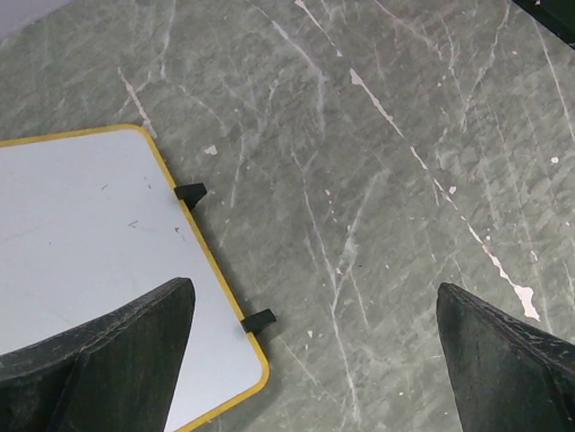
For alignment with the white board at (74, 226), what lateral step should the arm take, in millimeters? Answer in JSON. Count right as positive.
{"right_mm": -216}

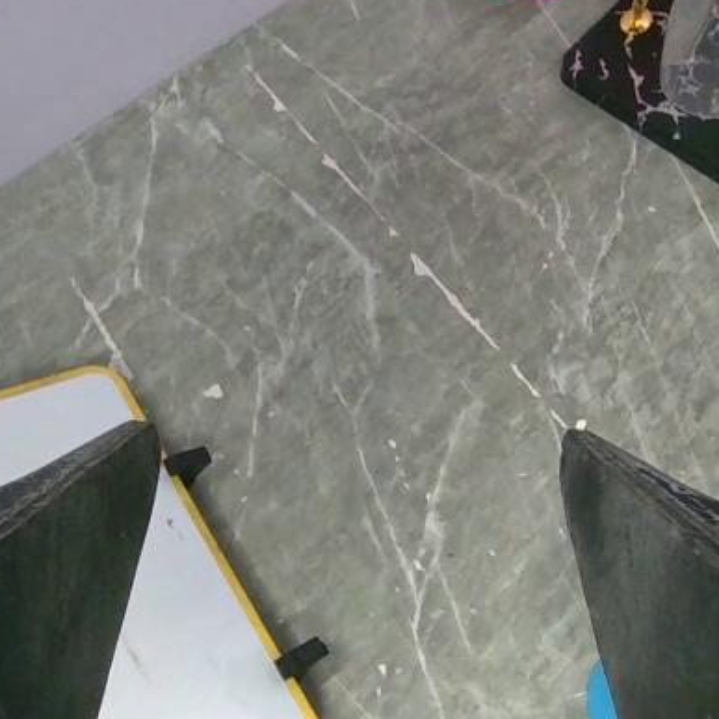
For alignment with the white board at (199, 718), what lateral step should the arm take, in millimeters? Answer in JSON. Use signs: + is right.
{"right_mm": -93}

